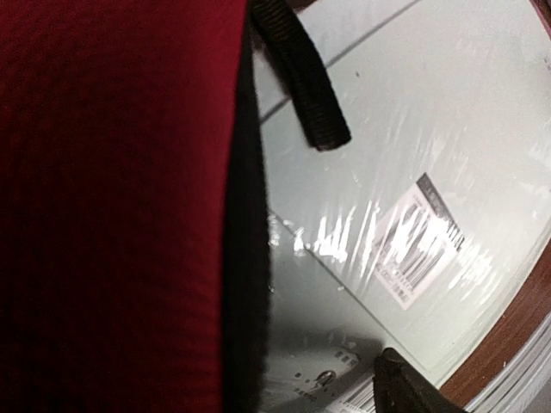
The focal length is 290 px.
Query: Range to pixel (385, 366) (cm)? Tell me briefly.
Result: About 8.3 cm.
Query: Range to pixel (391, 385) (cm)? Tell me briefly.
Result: About 7.5 cm.
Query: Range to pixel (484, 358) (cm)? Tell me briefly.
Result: About 15.4 cm.
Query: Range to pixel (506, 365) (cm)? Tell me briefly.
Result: About 17.1 cm.
